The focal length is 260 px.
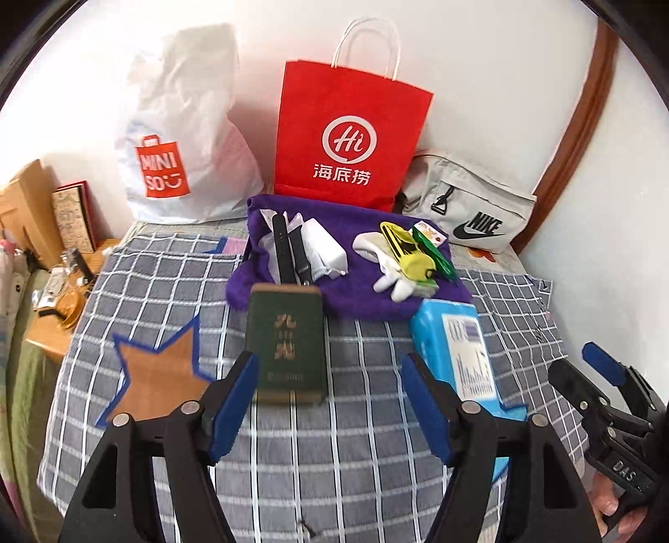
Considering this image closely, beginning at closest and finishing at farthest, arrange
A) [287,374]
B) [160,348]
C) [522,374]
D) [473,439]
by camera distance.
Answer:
[473,439], [287,374], [160,348], [522,374]

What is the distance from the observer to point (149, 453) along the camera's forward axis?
58 millimetres

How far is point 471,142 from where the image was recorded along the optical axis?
45.8 cm

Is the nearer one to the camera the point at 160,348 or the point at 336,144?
the point at 160,348

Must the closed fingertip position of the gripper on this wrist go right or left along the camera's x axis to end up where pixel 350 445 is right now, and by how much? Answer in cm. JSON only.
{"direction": "right", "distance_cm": 2.2}

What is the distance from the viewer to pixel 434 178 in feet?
1.413

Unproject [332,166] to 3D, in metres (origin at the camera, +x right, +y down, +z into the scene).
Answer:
(0.003, -0.205, 0.394)

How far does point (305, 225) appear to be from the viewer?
0.357m

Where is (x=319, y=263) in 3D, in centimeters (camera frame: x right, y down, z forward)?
(-1.4, -3.5, 33.5)

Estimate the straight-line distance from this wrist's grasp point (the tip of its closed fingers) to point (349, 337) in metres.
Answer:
0.197

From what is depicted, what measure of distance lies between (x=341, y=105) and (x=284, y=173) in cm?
15.5

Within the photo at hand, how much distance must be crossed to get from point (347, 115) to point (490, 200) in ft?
1.102

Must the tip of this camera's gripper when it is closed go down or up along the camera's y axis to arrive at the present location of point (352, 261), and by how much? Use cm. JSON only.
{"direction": "up", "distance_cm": 8.0}

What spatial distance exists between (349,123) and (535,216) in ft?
2.113

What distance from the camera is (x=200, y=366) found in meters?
0.259

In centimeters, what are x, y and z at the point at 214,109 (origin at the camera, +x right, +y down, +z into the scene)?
(-14.5, -22.7, 23.8)

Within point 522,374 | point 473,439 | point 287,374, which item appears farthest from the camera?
point 522,374

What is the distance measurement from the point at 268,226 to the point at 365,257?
162mm

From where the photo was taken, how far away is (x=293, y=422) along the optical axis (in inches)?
9.69

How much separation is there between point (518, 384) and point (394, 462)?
0.241 meters

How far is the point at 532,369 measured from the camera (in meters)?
0.343

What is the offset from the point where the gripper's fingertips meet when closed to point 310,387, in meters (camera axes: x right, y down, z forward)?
(-0.018, 0.052, 0.085)

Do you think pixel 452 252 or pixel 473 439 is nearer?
pixel 473 439

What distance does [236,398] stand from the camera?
8.3 cm

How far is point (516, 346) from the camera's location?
36.1 cm

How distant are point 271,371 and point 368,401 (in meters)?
0.127

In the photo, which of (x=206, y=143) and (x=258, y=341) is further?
(x=206, y=143)
